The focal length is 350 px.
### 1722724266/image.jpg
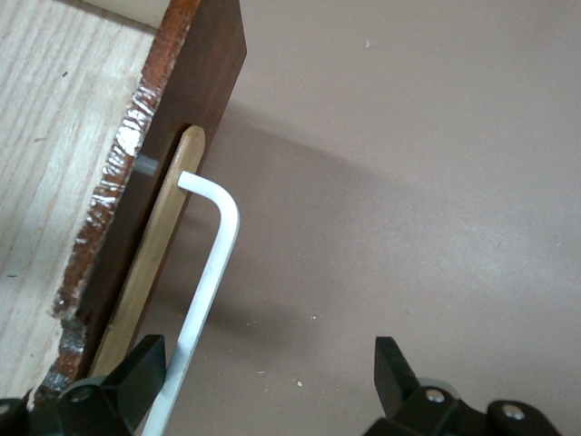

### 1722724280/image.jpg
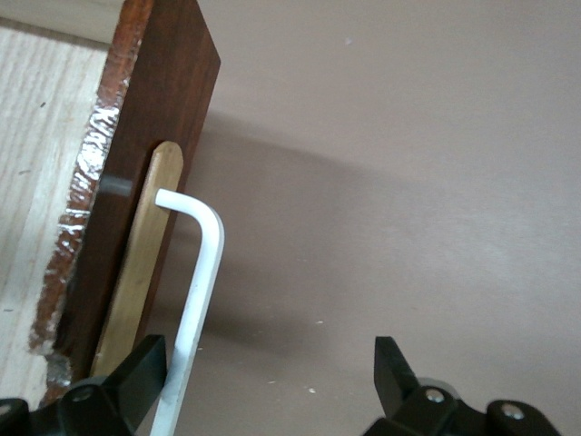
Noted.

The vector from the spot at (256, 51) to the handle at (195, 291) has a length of 0.241 m.
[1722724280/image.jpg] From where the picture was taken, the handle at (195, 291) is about 0.134 m away.
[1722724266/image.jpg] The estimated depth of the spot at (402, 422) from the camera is 0.087 m.
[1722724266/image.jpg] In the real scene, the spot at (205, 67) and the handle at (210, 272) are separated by 0.077 m, point to point.
